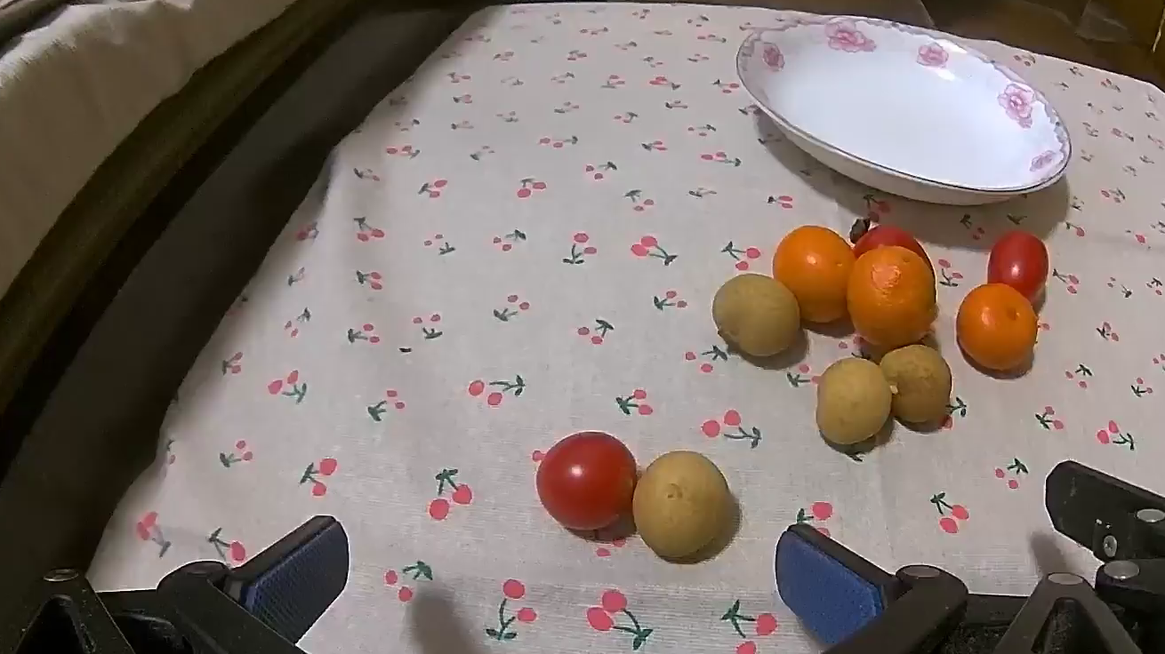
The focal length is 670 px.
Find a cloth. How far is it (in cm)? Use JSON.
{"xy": [502, 267], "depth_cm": 27.1}
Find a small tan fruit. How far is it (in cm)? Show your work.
Position in the image: (753, 311)
Opposite edges: (720, 288), (793, 340)
Apparent size = √((793 − 720)² + (340 − 288)²) = 90 px
Actual size ≈ 3.1 cm
Distance from the camera = focal length × actual size / apparent size = 670 × 3.1 / 90 = 23.1 cm
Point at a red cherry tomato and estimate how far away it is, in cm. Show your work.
Position in the image: (585, 480)
Opposite edges: (536, 481), (635, 481)
Apparent size = 635 − 536 = 99 px
Actual size ≈ 2.8 cm
Distance from the camera = focal length × actual size / apparent size = 670 × 2.8 / 99 = 18.9 cm
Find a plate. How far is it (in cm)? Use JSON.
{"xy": [906, 110], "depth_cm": 32.2}
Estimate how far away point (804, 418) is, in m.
0.217
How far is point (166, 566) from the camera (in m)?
0.192
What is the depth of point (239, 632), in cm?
7.7
